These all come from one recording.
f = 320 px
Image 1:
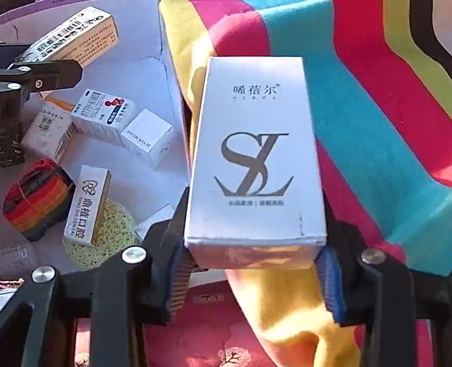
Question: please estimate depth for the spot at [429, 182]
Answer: As far as I can tell, the spot at [429, 182] is 18.5cm from the camera.

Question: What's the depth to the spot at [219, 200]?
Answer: The spot at [219, 200] has a depth from the camera of 9.6cm.

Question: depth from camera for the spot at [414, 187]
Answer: From the viewpoint of this photo, the spot at [414, 187] is 18.4cm away.

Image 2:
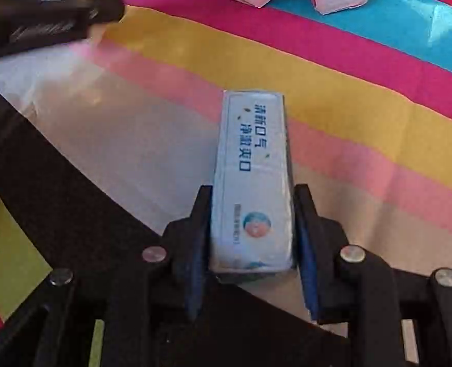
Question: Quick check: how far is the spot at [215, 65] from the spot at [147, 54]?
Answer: The direct distance between the spot at [215, 65] and the spot at [147, 54] works out to 4.7cm.

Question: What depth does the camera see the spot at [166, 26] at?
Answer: From the lens, the spot at [166, 26] is about 19.7cm away.

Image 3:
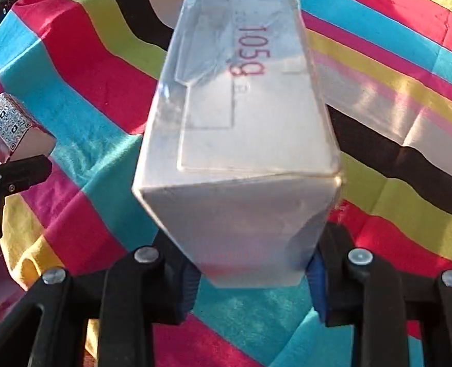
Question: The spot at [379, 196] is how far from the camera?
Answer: Relative to the camera, the spot at [379, 196] sits at a depth of 22.5cm.

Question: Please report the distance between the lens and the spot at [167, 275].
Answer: As far as I can tell, the spot at [167, 275] is 8.5cm from the camera.

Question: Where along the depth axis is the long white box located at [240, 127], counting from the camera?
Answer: The camera is separated from the long white box located at [240, 127] by 6.1cm.

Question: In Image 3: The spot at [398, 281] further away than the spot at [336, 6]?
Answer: No

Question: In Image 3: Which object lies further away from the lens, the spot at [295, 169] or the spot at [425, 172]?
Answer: Looking at the spot at [295, 169] and the spot at [425, 172], the one further back is the spot at [425, 172].

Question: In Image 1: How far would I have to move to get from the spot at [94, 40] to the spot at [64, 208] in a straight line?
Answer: A string stretched from the spot at [94, 40] to the spot at [64, 208] would measure 17.7cm.

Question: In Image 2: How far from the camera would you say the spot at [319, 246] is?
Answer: The distance between the lens and the spot at [319, 246] is 8.5cm.

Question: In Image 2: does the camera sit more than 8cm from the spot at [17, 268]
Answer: Yes

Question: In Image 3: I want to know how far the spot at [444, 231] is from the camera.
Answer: The distance between the camera and the spot at [444, 231] comes out to 20.3cm.

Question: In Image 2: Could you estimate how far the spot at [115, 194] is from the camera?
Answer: The depth of the spot at [115, 194] is 14.0cm.

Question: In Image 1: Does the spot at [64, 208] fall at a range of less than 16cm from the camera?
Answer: No

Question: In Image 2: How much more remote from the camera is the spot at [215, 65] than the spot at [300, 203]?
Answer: The additional distance from the camera to the spot at [215, 65], beyond the spot at [300, 203], is 6.9cm.

